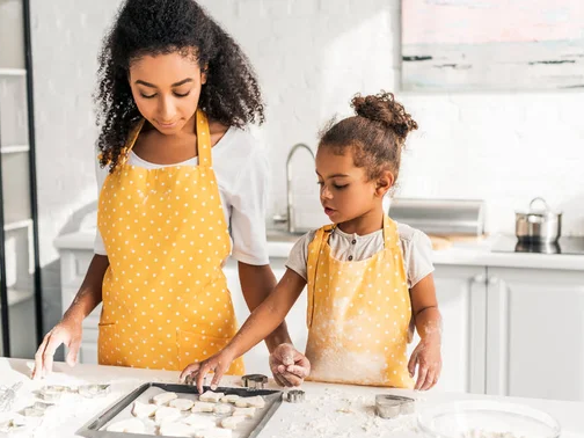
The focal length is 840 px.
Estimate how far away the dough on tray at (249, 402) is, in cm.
137.4
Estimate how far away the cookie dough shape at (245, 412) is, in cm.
133.0
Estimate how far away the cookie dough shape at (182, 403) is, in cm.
137.4
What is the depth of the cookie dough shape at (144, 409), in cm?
134.2
